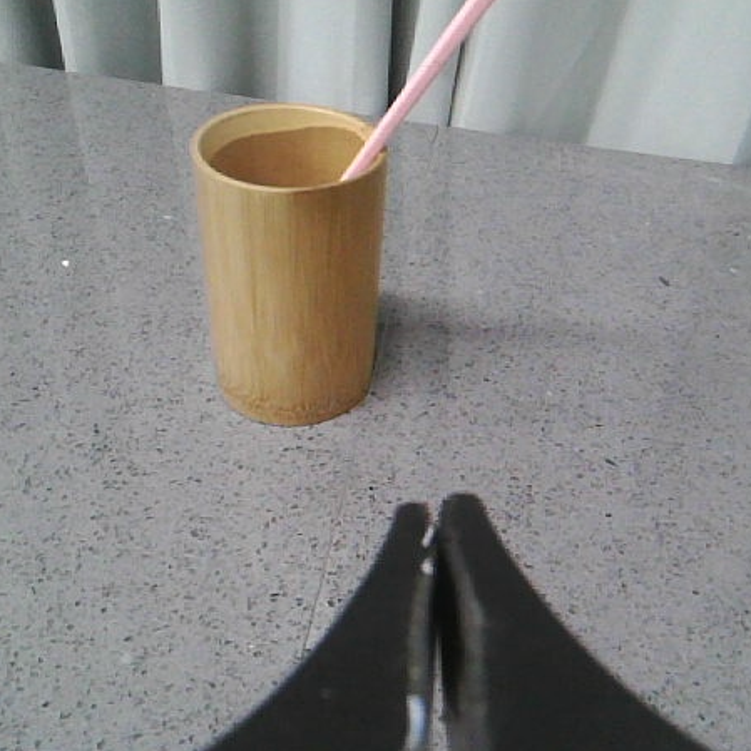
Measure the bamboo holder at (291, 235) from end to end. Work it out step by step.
Physical size ≈ 14.8 cm
Endpoints: (288, 106), (288, 424)
Size in the image = 424 - 106 = 318 px
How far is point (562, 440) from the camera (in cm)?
40.6
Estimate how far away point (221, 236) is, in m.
0.34
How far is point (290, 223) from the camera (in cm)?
32.4
